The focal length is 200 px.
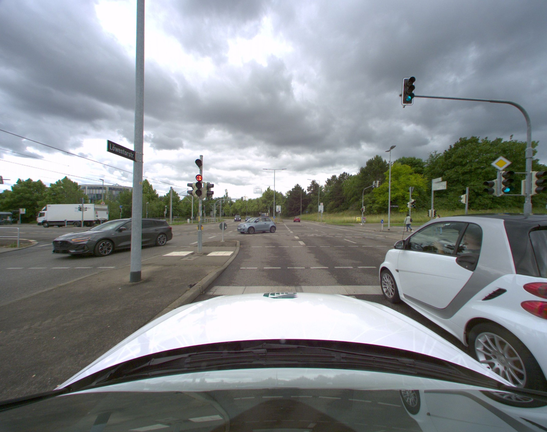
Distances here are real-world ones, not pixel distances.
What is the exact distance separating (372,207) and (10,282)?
51293 mm

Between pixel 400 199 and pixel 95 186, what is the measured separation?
9200cm

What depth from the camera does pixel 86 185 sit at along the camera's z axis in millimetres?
69187

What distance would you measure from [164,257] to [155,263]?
897 mm

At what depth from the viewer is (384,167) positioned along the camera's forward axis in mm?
51417

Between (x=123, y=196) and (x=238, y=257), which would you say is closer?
(x=238, y=257)

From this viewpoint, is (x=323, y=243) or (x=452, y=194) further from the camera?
(x=452, y=194)

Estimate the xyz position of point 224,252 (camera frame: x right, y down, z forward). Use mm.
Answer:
(-2180, 1532, 8437)

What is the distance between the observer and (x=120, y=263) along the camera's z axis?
260 inches

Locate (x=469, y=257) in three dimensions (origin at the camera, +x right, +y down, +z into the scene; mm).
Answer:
(1999, 439, 2134)

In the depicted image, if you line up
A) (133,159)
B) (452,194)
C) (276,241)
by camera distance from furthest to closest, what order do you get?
(452,194) > (276,241) > (133,159)

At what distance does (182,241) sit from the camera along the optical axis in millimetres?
12461

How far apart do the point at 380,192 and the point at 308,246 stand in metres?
45.2

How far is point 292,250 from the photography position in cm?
908

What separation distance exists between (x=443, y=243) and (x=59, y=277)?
27.3ft

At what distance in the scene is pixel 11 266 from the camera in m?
6.37

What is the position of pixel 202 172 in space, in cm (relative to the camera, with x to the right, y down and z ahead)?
(-299, -169, 821)

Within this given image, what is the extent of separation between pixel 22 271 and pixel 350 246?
1165 cm

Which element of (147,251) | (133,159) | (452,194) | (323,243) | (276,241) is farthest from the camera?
(452,194)

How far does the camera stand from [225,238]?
13684 millimetres

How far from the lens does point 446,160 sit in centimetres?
4726

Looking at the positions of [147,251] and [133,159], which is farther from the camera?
[147,251]

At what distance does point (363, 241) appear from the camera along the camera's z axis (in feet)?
39.4
